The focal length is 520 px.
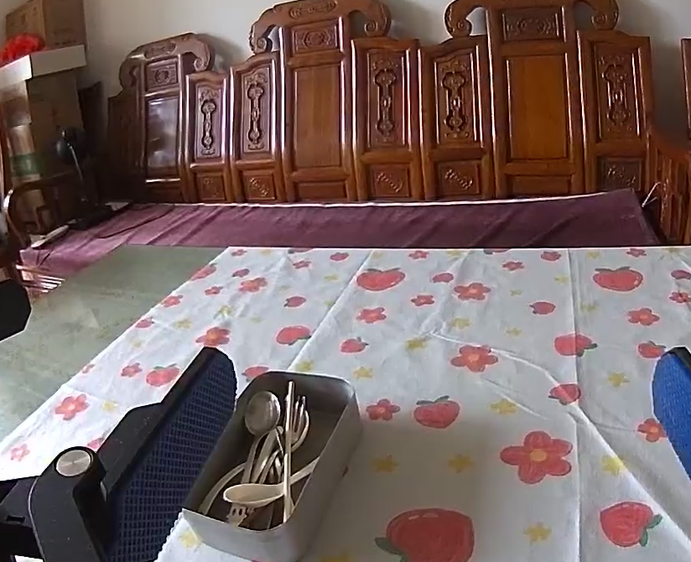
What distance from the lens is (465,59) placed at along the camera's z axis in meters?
1.40

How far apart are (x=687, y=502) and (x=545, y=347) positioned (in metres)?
0.28

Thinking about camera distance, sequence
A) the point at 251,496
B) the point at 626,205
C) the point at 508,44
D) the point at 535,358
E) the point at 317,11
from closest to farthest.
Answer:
the point at 251,496, the point at 535,358, the point at 626,205, the point at 508,44, the point at 317,11

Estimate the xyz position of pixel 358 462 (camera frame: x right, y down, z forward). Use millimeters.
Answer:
(8, 182, 498)

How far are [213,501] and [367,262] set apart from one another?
55.2cm

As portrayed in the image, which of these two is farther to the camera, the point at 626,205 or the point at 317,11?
the point at 317,11

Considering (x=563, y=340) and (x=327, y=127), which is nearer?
(x=563, y=340)

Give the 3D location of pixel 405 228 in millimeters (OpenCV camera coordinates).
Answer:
(156, -136, 1335)

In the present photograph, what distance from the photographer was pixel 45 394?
673 millimetres

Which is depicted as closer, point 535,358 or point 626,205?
point 535,358

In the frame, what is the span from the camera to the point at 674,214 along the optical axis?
0.95 m

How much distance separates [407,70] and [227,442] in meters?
1.29

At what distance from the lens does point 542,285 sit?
2.423 ft

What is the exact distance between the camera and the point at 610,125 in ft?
4.16

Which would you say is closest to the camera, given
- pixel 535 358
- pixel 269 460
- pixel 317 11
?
pixel 269 460

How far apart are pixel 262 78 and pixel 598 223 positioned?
1.20 m

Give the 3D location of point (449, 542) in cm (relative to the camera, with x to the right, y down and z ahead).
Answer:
(7.6, 22.2, 39.0)

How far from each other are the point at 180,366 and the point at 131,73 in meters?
1.69

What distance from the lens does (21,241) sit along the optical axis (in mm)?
1689

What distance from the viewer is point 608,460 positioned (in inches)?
16.68

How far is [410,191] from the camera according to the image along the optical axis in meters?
1.56

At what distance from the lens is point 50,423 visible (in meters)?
0.61

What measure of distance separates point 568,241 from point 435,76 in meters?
0.68
